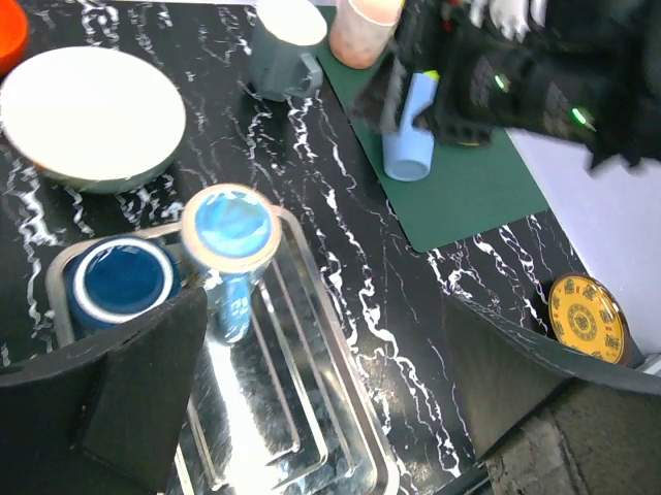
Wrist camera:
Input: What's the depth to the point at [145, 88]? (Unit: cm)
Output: 40.9 cm
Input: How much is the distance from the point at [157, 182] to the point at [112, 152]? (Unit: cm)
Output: 8.1 cm
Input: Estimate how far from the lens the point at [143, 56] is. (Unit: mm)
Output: 507 mm
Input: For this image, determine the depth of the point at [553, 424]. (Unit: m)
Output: 0.078 m
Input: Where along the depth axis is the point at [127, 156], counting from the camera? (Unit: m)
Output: 0.375 m
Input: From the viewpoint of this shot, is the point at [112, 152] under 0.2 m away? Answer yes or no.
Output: no
